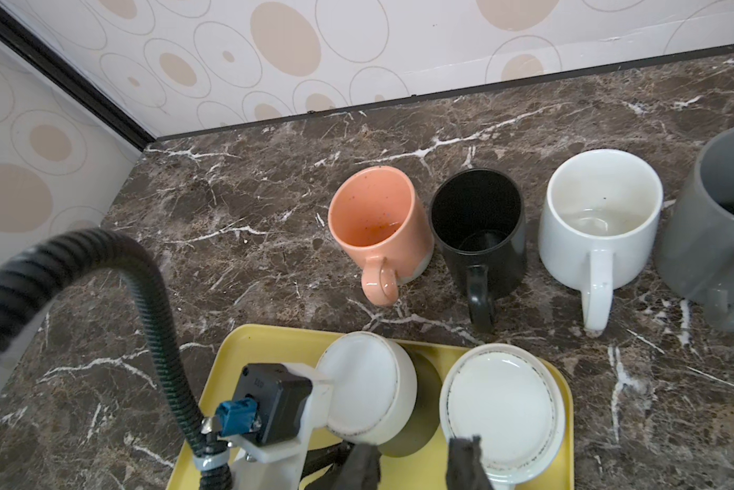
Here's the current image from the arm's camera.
With the camera turned upside down around its lens axis, which side of the orange mug @ column 379, row 226 would the white mug @ column 603, row 191 be on, left or right? -> Left.
If every pixel's x is replaced by image width minus x, does the white mug @ column 603, row 191 then sit to the right or left of the black mug @ column 477, row 206? -> Left.
